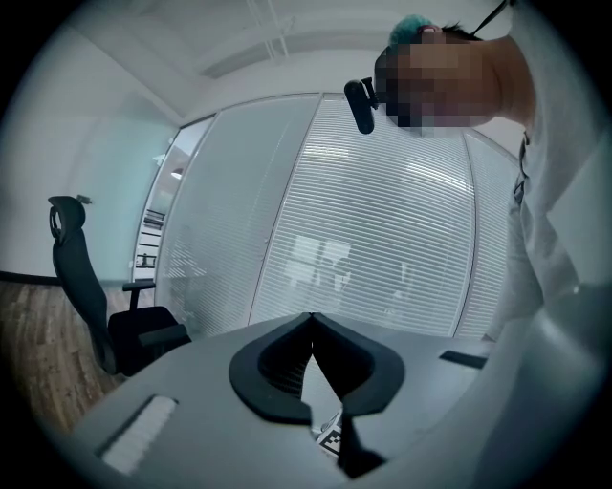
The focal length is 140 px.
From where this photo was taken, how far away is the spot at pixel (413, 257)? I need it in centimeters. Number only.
59.3
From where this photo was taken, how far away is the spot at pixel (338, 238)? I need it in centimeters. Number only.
68.6
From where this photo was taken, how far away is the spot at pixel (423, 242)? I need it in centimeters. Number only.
59.0
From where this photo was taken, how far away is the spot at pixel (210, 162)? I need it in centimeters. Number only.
97.4
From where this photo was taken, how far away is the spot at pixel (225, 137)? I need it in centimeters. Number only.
98.6
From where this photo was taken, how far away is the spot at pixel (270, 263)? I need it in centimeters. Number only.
74.8
